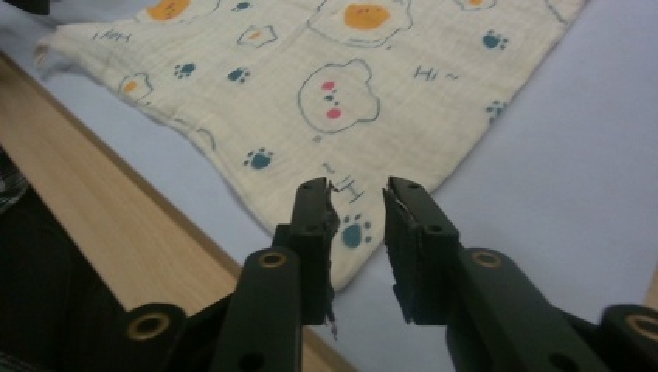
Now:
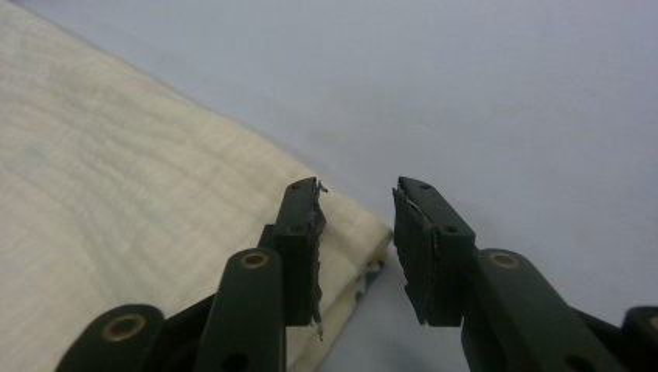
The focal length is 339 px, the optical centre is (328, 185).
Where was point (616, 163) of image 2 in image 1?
out of view
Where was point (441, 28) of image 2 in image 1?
out of view
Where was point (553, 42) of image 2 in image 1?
out of view
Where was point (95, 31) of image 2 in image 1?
out of view
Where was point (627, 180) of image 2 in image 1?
out of view
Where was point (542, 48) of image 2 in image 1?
out of view
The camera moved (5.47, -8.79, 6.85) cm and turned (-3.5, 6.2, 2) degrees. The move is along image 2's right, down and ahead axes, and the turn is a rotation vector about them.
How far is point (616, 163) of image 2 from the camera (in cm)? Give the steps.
In image 1: out of view, so can't triangulate
Depth ≈ 13.3 cm
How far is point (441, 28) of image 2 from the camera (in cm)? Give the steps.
In image 1: out of view, so can't triangulate
Depth ≈ 17.8 cm
